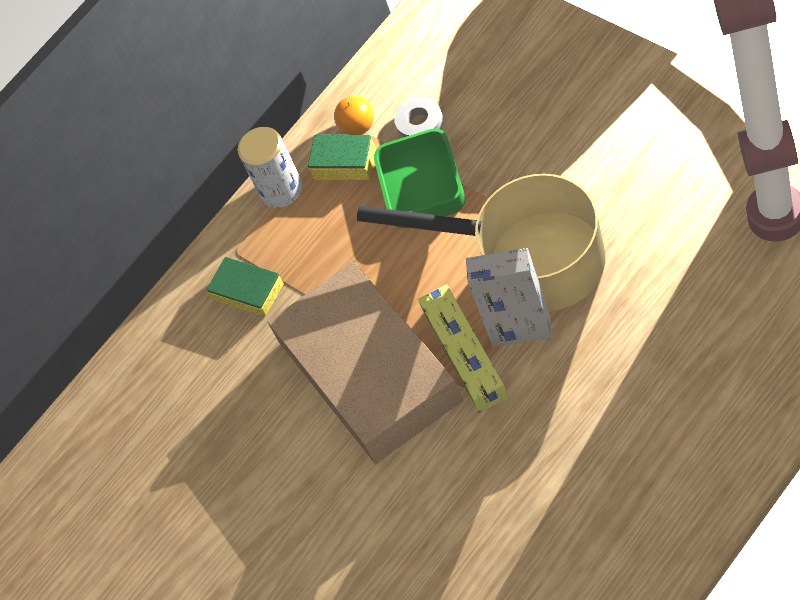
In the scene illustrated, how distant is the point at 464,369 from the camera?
9.180 ft

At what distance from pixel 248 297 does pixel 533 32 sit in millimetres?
602

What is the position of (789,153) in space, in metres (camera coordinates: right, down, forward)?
(0.507, -0.191, 2.682)

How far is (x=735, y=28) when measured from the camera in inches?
98.94

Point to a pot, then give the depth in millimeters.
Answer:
(531, 223), 2935 millimeters

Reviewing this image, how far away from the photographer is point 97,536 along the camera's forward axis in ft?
9.322

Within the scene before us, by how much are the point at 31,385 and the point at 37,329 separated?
107mm

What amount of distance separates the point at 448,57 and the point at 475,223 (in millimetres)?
386

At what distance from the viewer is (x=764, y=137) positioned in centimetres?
266.4

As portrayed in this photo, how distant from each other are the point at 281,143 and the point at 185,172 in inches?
16.97

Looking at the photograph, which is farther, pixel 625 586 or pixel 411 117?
pixel 411 117

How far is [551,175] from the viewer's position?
2859 millimetres

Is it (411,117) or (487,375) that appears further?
(411,117)

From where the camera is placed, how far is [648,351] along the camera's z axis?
9.171 ft

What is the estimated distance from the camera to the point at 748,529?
8.641 ft

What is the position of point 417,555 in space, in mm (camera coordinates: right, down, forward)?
(23, 337, 2718)

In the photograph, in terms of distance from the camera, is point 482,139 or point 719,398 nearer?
point 719,398

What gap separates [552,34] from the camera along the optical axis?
3.106m
